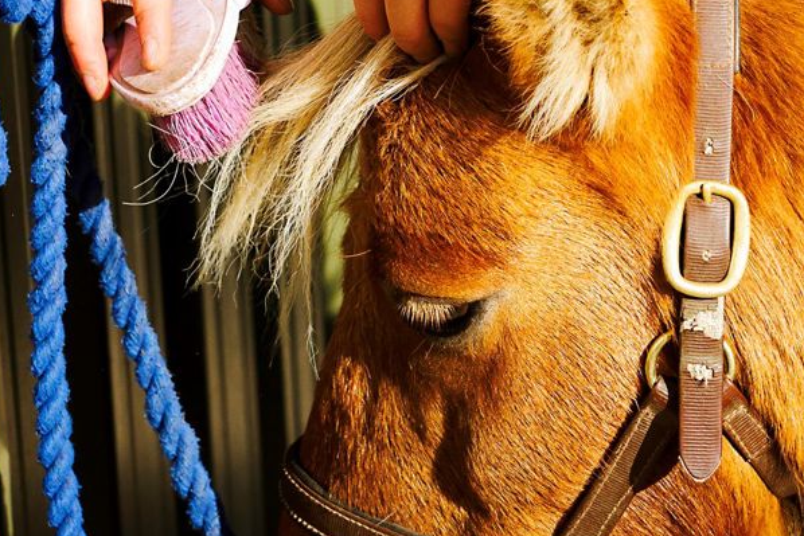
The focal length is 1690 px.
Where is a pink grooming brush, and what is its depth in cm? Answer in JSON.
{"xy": [198, 51], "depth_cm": 69.7}
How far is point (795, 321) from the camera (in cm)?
66.6
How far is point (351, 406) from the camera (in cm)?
73.4
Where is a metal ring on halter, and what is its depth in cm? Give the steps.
Position in the image: (666, 341)
Edges: (644, 356), (736, 360)
Apparent size = sqrt((736 - 644)**2 + (360 - 356)**2) = 92 px
Physical size ~ 3.6 cm
Depth = focal length * physical size / apparent size = 1690 * 3.6 / 92 = 66.1 cm
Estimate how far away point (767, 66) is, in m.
0.671
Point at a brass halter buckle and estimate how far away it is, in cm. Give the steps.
Position in the image: (676, 239)
Edges: (695, 297), (717, 182)
Apparent size = sqrt((717 - 695)**2 + (297 - 182)**2) = 117 px
Physical size ~ 4.6 cm
Depth = focal length * physical size / apparent size = 1690 * 4.6 / 117 = 66.4 cm
